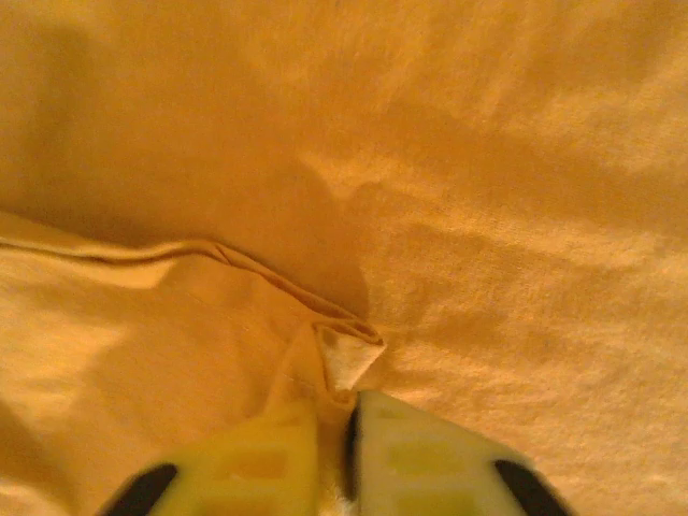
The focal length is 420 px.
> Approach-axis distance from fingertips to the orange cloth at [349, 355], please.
1.5 centimetres
